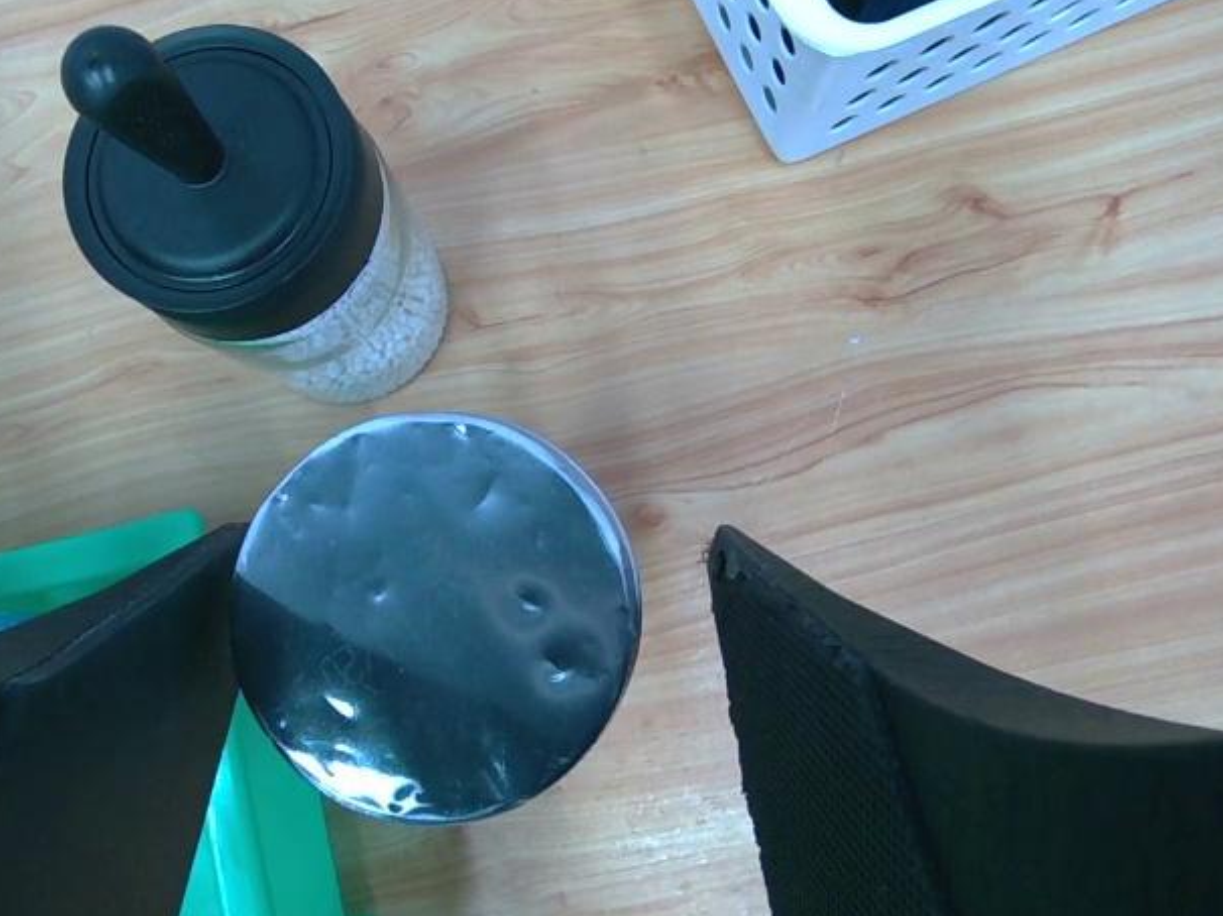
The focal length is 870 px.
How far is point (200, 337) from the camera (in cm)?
19.3
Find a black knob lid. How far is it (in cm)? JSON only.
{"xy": [124, 87], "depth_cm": 13.7}
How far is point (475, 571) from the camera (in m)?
0.118
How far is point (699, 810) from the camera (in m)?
0.253
